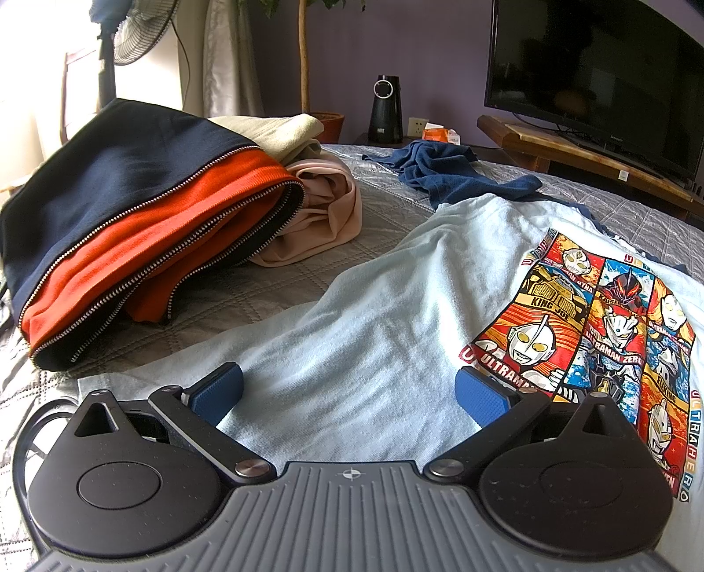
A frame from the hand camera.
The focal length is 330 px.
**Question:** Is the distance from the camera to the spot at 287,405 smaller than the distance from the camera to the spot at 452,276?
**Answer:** Yes

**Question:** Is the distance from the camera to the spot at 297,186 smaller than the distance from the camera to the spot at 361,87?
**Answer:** Yes

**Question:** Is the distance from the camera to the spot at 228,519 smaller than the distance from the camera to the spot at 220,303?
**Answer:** Yes

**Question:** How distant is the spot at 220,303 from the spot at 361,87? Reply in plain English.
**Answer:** Around 125.8 cm.

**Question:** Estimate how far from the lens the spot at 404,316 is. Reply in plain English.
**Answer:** It's 18.0 cm away.

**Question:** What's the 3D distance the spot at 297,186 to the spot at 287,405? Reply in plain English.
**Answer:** They're about 13.9 cm apart.

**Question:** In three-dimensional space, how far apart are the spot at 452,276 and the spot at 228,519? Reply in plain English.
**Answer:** Best guess: 19.2 cm.

